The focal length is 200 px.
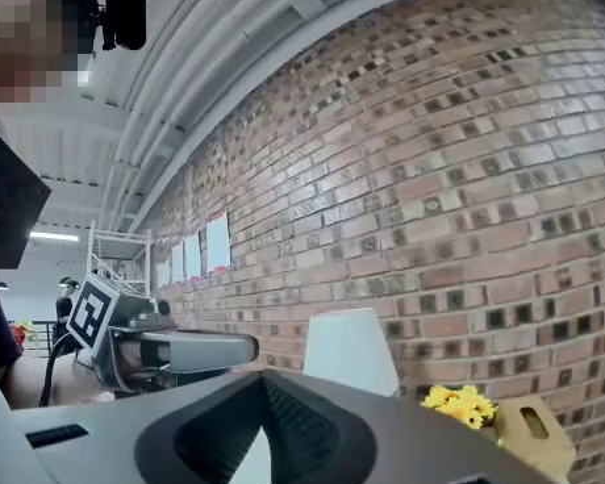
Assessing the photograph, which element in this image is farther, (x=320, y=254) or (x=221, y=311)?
(x=221, y=311)

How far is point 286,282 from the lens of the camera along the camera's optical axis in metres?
0.712

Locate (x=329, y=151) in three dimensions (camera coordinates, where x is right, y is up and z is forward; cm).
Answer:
(10.1, 32.2, 69.9)

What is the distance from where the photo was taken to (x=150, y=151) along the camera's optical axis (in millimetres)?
1402

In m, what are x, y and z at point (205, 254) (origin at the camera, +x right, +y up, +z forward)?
(-0.550, -0.064, 1.045)

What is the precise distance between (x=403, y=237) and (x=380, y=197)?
0.132 m

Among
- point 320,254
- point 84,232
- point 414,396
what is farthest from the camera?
point 84,232

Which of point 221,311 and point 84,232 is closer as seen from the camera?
point 221,311

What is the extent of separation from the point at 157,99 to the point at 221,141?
74.2 centimetres

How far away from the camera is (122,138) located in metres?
1.171

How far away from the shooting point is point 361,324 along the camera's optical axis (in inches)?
14.32

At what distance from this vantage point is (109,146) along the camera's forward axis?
1.508 meters

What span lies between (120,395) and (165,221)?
1838mm

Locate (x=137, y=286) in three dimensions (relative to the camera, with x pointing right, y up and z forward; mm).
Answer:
(-1636, -408, 1526)

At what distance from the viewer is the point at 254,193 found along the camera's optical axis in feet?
2.896

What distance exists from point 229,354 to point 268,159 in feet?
2.849

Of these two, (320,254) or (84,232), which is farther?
(84,232)

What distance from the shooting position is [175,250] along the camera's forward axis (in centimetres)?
130.7

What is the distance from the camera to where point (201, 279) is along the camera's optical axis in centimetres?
103.6

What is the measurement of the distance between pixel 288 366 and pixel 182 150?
1905 millimetres

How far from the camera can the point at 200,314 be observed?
39.38 inches

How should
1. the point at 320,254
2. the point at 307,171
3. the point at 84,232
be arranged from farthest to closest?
the point at 84,232, the point at 307,171, the point at 320,254

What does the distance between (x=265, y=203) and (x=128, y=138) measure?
1.502m
